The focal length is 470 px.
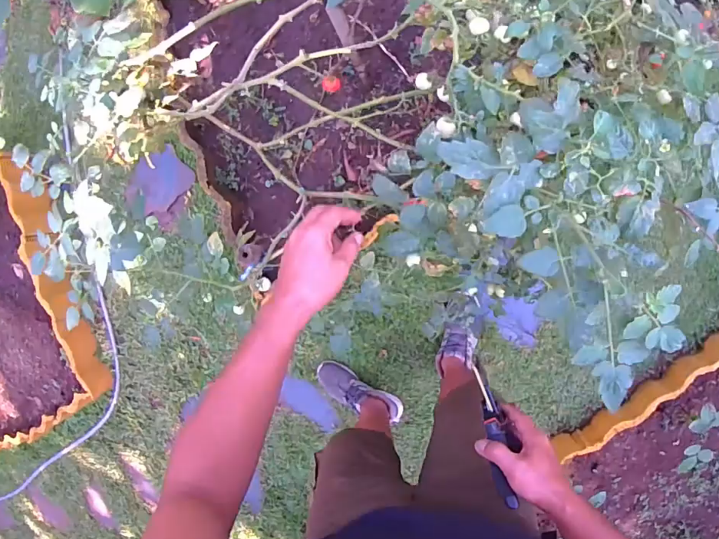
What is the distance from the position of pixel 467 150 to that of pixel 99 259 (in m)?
0.413

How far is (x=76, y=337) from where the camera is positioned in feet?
4.827

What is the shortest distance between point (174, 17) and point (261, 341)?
118.1 centimetres

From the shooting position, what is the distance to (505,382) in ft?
4.297

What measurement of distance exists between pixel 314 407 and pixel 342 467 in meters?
0.645

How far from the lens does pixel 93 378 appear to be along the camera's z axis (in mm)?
1547

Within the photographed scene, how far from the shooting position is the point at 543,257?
0.439 m

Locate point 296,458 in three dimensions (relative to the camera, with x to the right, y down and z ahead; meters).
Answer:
(-0.236, 0.634, 1.492)

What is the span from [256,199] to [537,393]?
3.278ft

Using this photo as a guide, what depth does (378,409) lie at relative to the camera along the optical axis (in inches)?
50.59

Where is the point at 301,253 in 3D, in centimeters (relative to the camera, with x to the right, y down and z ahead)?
(-6.2, -1.6, 50.5)

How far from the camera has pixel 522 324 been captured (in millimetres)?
1308

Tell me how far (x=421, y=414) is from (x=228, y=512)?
42.72 inches

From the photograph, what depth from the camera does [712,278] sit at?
1.228 metres

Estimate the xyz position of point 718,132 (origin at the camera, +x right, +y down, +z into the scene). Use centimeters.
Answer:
(37.9, -13.9, 38.0)

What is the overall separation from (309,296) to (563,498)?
35.5cm

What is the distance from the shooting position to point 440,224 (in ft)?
2.004

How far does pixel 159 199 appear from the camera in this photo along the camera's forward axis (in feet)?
4.840
